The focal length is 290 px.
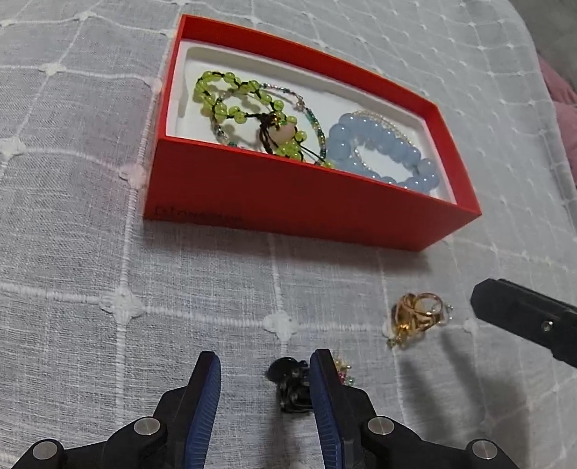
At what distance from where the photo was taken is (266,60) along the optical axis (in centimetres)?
17.6

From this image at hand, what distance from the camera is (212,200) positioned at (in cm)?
14.6

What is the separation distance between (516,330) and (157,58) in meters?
0.259

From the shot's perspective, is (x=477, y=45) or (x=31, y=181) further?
(x=477, y=45)

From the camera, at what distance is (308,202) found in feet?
0.512

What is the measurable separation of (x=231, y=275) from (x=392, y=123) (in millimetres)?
148

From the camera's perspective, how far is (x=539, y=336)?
0.110m

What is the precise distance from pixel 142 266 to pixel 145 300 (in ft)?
0.051

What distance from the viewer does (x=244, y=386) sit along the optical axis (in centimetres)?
13.2

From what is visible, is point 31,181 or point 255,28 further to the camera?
point 255,28

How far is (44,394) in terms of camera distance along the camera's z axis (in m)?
0.095

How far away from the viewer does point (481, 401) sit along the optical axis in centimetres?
18.5

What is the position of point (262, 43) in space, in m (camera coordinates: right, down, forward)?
(-0.013, -0.106, 0.170)

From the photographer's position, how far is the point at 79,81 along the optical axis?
0.545 feet

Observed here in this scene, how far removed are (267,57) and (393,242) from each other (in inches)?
5.21

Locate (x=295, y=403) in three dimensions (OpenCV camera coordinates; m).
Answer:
(0.004, 0.069, 0.129)

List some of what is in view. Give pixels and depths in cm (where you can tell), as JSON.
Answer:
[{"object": "red box", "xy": [306, 203], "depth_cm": 15.7}, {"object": "blue bead bracelet", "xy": [381, 150]}, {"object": "green bead bracelet", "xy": [241, 105]}]

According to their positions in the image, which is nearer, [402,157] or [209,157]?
[209,157]
